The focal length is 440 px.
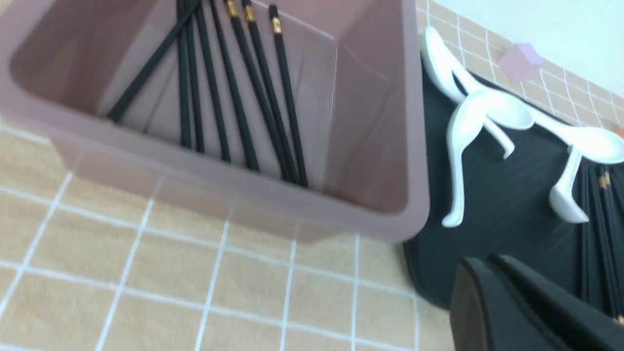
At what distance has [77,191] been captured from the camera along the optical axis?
0.259 meters

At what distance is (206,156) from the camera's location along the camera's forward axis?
307 millimetres

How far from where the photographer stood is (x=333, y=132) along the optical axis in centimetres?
37.2

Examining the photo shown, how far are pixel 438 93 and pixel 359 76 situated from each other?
0.410ft

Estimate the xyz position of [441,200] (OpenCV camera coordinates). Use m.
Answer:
(0.111, 0.017, 0.382)

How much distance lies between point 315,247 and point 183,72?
0.165m

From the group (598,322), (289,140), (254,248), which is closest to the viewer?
(598,322)

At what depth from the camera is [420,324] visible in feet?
1.026

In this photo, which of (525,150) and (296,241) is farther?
(525,150)

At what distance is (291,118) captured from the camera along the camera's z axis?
1.177 ft

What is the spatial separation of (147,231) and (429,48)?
329 millimetres

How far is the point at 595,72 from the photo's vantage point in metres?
0.643

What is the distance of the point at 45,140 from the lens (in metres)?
0.267

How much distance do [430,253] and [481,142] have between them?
16.8 cm

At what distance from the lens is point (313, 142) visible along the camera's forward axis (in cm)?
36.0

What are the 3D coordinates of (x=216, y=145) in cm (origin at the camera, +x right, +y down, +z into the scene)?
(-7.0, -2.5, 31.5)

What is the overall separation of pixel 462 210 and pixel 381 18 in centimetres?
17.8

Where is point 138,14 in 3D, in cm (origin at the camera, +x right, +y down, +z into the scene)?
(-13.4, -12.7, 33.8)

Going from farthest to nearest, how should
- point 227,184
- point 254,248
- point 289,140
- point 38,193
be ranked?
point 289,140 > point 254,248 > point 38,193 > point 227,184

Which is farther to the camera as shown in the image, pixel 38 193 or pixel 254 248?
pixel 254 248

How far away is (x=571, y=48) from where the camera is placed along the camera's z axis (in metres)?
0.614

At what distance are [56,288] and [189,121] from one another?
137mm

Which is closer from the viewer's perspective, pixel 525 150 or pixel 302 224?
pixel 302 224
